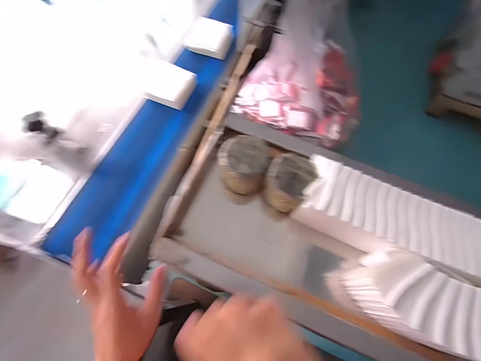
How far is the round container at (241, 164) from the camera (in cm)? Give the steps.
Edges: (244, 135), (244, 195)
Actual size ≈ 11.1 cm
Size in pixels = 195 − 135 = 60 px
Focal length ≈ 260 px
Distance = focal length × actual size / size in pixels = 260 × 11.1 / 60 = 48.1 cm
